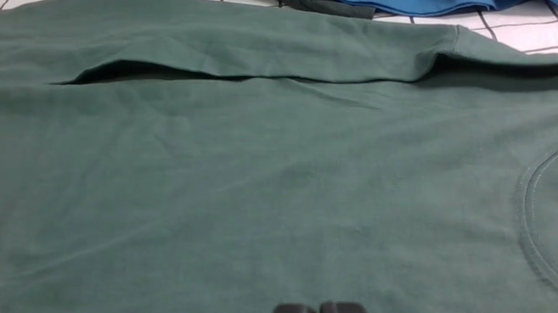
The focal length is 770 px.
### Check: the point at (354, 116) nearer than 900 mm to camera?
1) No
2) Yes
2) Yes

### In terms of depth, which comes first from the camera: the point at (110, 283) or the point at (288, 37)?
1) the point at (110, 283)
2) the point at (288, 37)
1) the point at (110, 283)

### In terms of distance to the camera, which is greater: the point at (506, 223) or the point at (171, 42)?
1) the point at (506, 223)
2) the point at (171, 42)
2) the point at (171, 42)

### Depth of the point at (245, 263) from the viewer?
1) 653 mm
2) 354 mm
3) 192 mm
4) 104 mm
2) 354 mm

